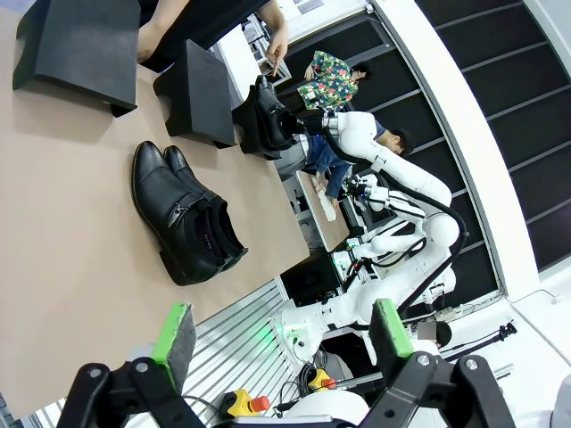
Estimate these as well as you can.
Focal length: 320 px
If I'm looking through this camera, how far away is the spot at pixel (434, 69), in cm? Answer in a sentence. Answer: The camera sees the spot at pixel (434, 69) at a depth of 421.1 cm.
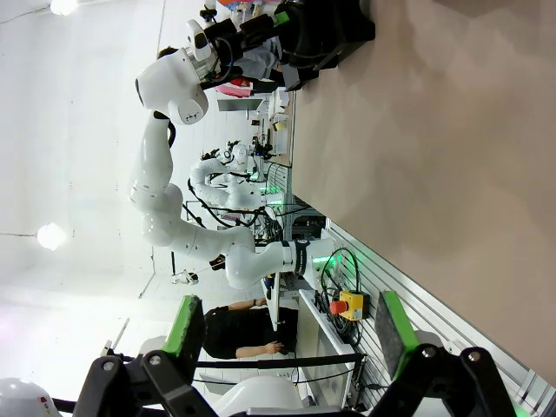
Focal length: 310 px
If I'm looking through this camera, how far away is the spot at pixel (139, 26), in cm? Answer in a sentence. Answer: The camera sees the spot at pixel (139, 26) at a depth of 380.3 cm.
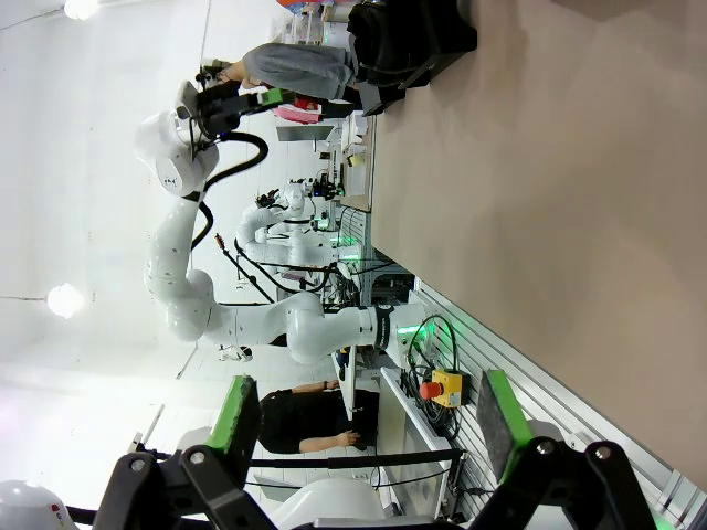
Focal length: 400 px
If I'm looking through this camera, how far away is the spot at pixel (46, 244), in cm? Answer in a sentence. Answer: The camera sees the spot at pixel (46, 244) at a depth of 377.4 cm.
